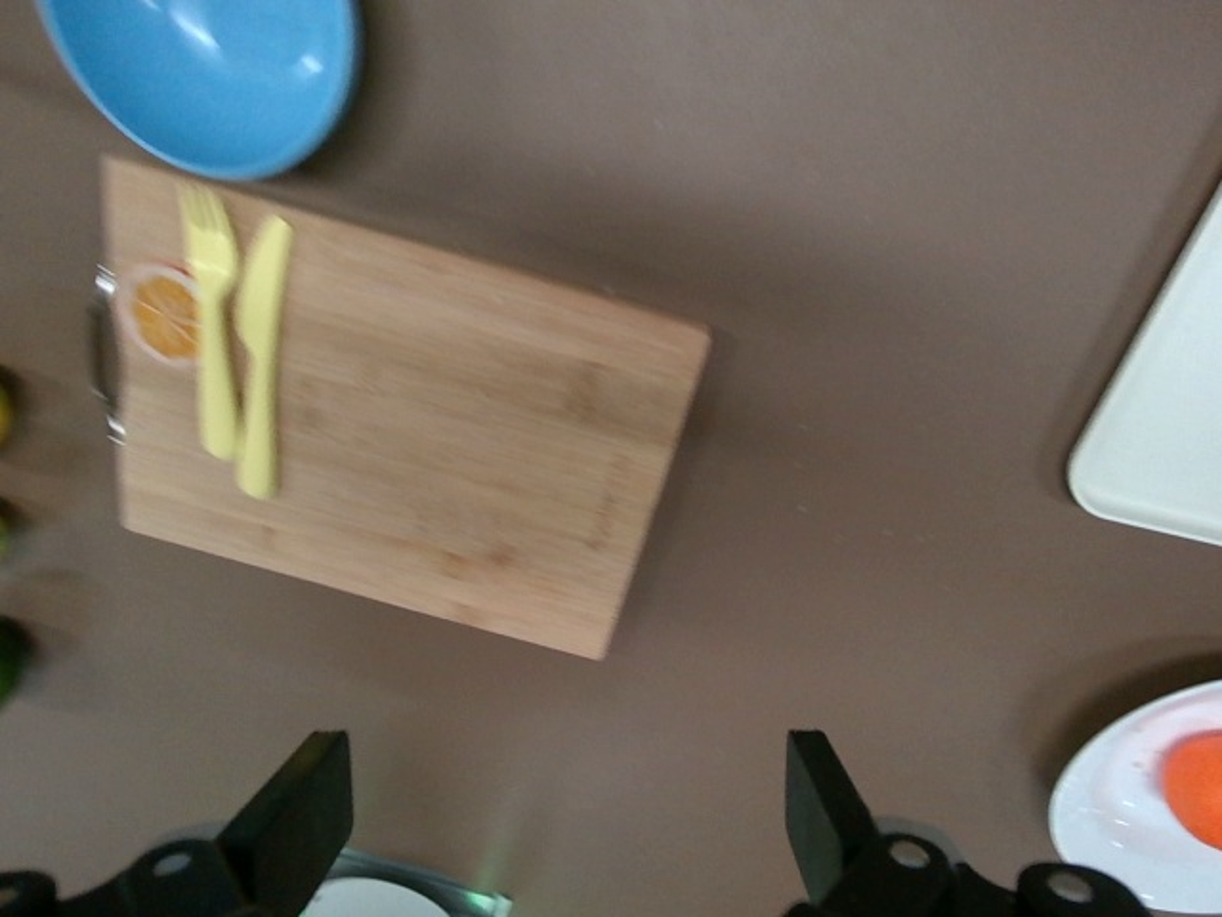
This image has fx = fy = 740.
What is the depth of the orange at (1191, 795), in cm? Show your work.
Actual span ≈ 6.7 cm
Opposite edges: (1191, 736), (1191, 833)
Apparent span = 833 − 736 = 97 px
Depth = focal length × actual span / apparent span = 740 × 6.7 / 97 = 51.1 cm
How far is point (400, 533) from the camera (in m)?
0.467
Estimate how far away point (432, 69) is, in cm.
36.0
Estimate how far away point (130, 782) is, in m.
0.617
